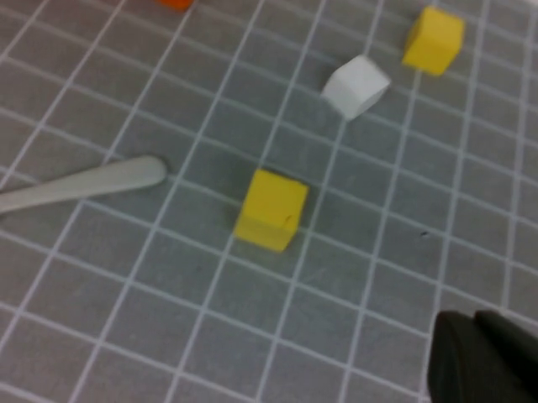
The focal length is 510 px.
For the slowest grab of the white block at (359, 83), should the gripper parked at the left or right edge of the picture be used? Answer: Left.
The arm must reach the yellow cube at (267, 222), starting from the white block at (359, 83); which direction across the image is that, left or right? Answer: Left.
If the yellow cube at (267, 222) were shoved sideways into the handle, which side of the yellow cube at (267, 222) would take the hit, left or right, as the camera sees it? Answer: Left.
